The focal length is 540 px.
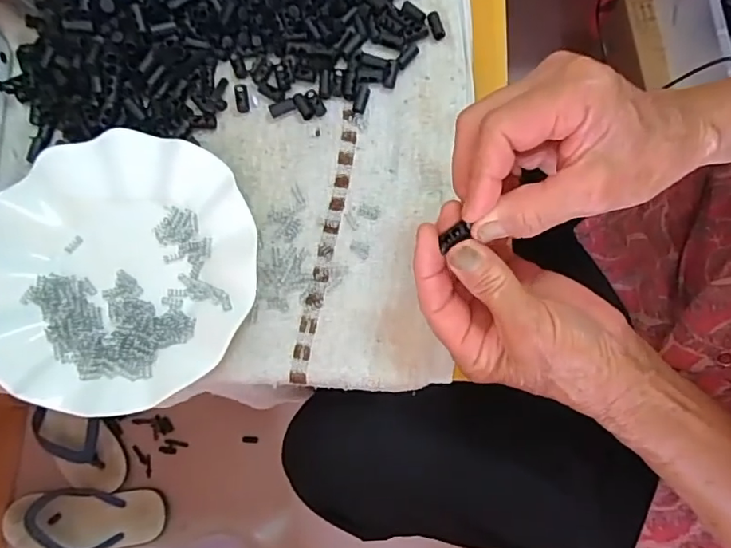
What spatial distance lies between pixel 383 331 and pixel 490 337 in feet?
0.289

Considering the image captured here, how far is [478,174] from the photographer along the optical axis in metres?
0.262

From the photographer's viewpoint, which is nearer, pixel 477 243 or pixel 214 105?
pixel 477 243

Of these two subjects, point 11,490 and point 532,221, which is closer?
point 532,221

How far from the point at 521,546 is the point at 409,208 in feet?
0.854

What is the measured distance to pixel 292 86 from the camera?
40.4 cm

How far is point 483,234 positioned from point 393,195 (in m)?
0.120

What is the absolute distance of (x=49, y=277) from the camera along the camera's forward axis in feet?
1.247

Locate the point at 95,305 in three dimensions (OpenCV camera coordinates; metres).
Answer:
(-0.179, 0.022, 0.375)

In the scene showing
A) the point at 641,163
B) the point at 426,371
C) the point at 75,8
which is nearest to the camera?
the point at 641,163

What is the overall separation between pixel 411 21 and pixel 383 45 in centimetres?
2.8

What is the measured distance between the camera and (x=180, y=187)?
38.4 centimetres

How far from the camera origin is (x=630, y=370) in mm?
272

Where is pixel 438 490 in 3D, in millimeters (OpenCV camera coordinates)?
(53, 154, 373)

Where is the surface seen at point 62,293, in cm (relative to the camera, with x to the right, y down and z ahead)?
(-20.1, 1.4, 37.7)

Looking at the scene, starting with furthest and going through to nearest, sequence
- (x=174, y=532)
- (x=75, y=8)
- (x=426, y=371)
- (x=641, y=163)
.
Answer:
1. (x=174, y=532)
2. (x=75, y=8)
3. (x=426, y=371)
4. (x=641, y=163)

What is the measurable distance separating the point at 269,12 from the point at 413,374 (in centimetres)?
27.0

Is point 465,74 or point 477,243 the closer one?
point 477,243

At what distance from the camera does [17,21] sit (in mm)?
431

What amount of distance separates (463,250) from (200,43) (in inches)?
10.44

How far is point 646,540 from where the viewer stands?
34.8cm

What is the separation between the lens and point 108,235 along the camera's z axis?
38.8cm

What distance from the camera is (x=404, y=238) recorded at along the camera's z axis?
1.217 feet
